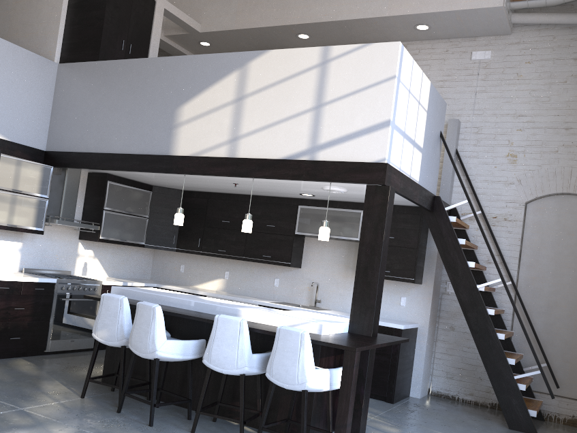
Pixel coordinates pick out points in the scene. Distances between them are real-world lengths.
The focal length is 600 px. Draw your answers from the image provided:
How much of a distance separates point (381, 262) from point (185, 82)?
2.93 m

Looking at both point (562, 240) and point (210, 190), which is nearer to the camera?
point (562, 240)

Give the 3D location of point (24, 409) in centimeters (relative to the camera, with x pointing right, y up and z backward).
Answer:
(-207, -151, -462)

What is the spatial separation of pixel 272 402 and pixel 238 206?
3861 mm

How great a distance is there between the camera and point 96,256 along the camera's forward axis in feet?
27.2

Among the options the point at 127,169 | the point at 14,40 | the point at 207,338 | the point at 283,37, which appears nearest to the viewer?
the point at 207,338

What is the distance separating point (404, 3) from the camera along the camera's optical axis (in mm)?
7555

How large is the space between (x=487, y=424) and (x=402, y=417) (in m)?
0.96

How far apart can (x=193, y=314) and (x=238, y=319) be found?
2.05 feet

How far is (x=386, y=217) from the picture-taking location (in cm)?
531

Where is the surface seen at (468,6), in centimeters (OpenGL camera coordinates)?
(208, 244, -719)

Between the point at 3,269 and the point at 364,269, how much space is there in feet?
14.3

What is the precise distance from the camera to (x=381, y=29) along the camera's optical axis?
8.07 m

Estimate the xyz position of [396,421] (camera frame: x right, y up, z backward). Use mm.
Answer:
(1066, -2024, -5917)

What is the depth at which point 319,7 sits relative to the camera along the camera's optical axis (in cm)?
809

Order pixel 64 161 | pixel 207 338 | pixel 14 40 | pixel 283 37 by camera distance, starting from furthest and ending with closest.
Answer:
pixel 283 37 → pixel 14 40 → pixel 64 161 → pixel 207 338

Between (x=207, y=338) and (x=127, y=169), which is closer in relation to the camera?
(x=207, y=338)

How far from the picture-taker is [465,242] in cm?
680

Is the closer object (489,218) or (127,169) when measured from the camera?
(127,169)

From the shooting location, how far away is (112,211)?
26.2 ft

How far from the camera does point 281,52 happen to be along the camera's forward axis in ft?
19.8

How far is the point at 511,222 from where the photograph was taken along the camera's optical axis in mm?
7446

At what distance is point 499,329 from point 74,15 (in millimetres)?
6451
